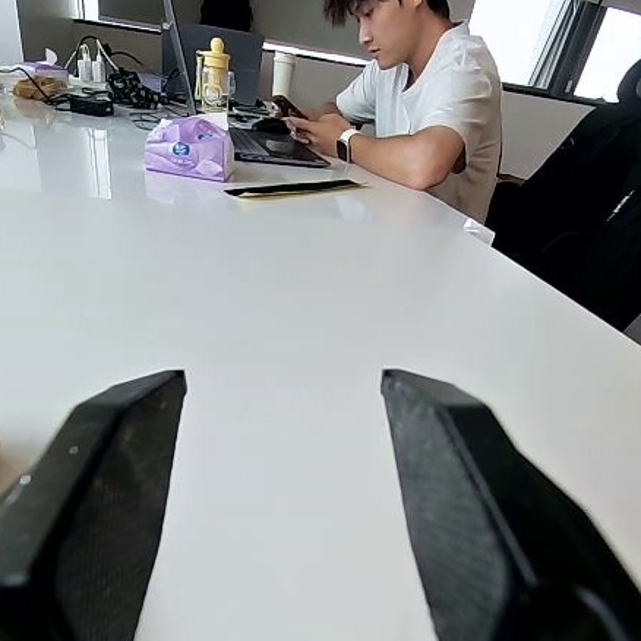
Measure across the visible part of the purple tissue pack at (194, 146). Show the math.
True size ≈ 12.1 cm
Endpoints: (146, 141), (231, 151)
Size in pixels = sqrt((231 - 146)^2 + (151 - 141)^2) = 86 px
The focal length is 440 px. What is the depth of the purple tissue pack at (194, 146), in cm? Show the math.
Depth = focal length * true size / size in pixels = 440 * 12.1 / 86 = 61.9 cm
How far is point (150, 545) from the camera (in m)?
0.083
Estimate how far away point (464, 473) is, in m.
0.063
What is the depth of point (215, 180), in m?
0.633
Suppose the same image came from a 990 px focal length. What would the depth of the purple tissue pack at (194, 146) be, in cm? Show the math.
Depth = focal length * true size / size in pixels = 990 * 12.1 / 86 = 139.3 cm
